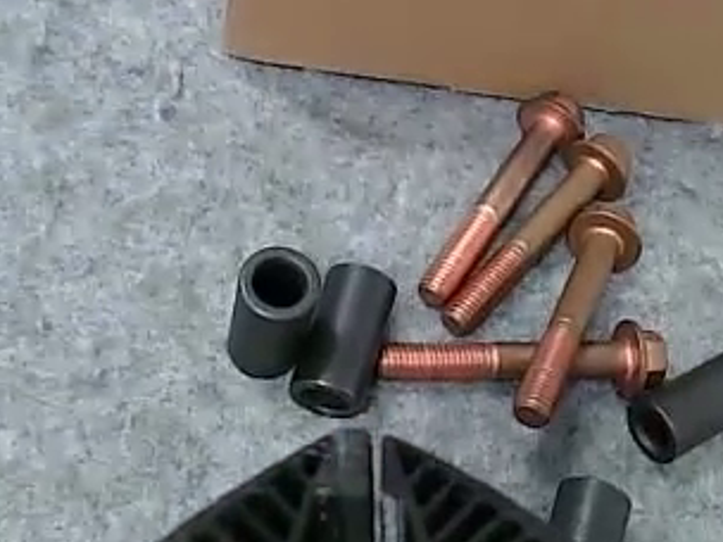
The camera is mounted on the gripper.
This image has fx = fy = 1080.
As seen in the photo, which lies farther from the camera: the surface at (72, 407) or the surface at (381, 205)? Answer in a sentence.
The surface at (381, 205) is further.
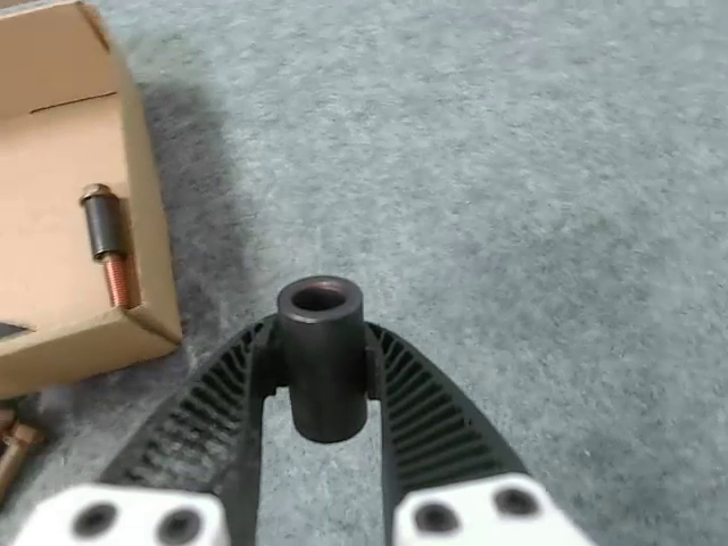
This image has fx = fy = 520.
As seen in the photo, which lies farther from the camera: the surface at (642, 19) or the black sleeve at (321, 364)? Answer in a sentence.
The surface at (642, 19) is further.
